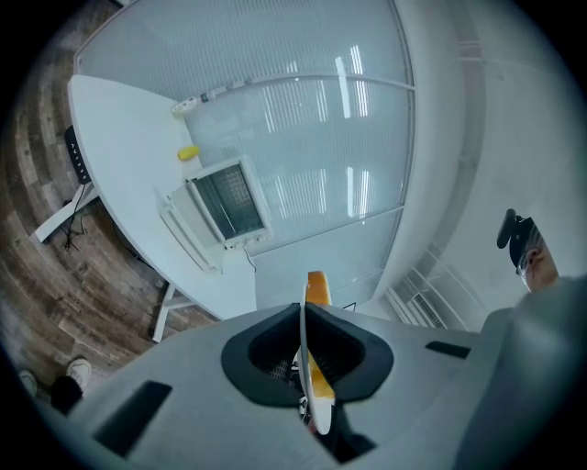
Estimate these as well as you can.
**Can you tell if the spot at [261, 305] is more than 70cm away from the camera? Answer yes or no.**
Yes

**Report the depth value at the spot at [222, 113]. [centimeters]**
About 53.1cm

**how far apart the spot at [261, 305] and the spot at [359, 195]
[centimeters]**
About 162.4cm

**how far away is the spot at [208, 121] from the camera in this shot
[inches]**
About 21.0in

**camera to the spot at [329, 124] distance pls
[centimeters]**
About 69.0cm

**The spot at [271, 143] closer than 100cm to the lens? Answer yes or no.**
Yes

